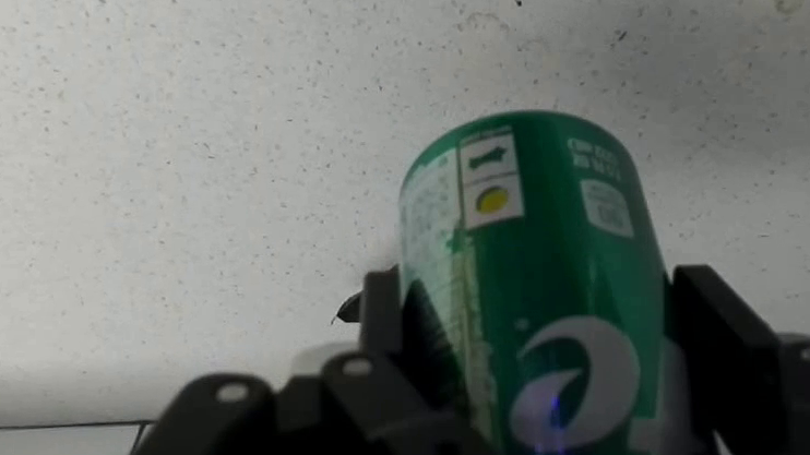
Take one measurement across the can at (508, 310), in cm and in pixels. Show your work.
Actual size ≈ 4.6 cm
Endpoints: (421, 323), (665, 287)
Apparent size = √((665 − 421)² + (323 − 287)²) = 247 px
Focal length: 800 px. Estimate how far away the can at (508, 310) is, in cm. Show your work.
Distance from the camera = focal length × actual size ÷ apparent size = 800 × 4.6 ÷ 247 = 14.9 cm
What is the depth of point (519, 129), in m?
0.164
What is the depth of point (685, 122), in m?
0.439
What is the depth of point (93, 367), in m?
0.640
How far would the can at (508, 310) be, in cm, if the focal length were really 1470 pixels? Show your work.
Distance from the camera = focal length × actual size ÷ apparent size = 1470 × 4.6 ÷ 247 = 27.4 cm
